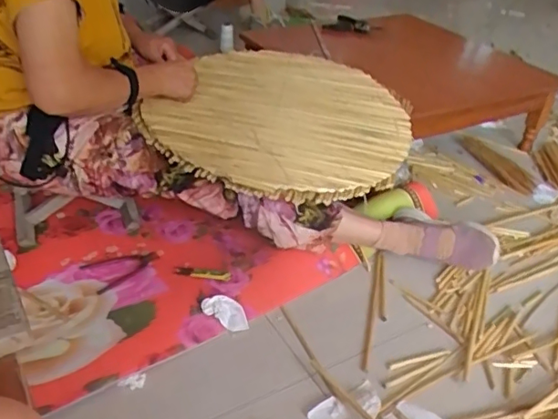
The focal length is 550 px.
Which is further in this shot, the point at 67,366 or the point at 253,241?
the point at 253,241

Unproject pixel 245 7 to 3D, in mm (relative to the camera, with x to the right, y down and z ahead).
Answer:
(-148, -899, 2432)

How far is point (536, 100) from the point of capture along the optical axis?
155.5 cm

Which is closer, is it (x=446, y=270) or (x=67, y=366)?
(x=67, y=366)

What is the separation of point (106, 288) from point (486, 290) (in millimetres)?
777

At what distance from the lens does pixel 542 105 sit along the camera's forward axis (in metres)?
1.571

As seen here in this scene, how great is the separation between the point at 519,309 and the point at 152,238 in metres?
0.779

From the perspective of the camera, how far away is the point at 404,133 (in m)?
1.167

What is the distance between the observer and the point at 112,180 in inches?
40.64

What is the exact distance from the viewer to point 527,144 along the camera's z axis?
1.653 meters

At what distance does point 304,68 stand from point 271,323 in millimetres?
616

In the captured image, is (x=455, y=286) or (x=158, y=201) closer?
(x=455, y=286)

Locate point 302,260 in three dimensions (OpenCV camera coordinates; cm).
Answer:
(4.9, 10.8, 114.7)

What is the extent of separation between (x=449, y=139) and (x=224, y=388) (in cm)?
111.1

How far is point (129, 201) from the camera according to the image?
120.5 cm

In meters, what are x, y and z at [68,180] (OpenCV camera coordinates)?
(-0.394, -0.054, 1.025)

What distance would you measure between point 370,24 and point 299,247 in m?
1.011

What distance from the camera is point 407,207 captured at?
1.277 m

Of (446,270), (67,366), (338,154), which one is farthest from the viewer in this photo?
(446,270)

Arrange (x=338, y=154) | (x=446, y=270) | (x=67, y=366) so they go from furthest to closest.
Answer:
1. (x=446, y=270)
2. (x=338, y=154)
3. (x=67, y=366)

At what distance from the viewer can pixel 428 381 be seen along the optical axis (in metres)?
0.941

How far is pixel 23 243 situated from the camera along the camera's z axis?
3.779 ft

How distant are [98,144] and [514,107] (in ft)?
3.697
